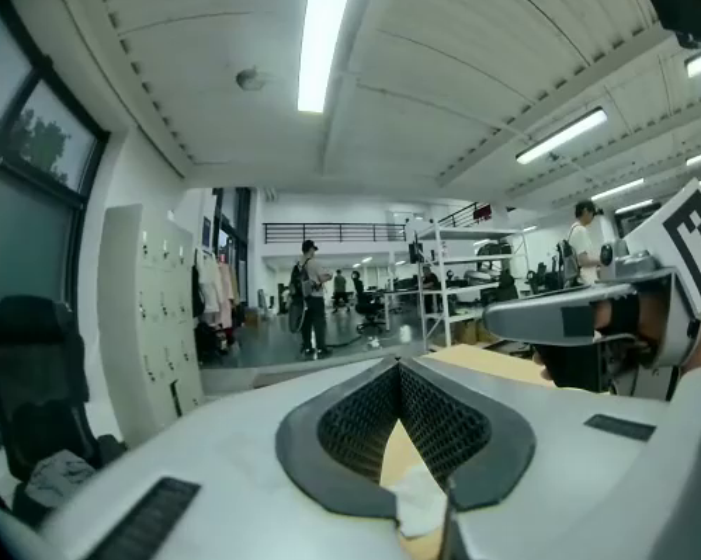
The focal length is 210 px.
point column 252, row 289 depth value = 5.725 meters
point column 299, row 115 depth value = 1.741 meters
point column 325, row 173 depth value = 2.683 meters
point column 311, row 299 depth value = 2.855 meters
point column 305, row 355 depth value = 2.962 meters
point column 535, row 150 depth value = 1.557 meters
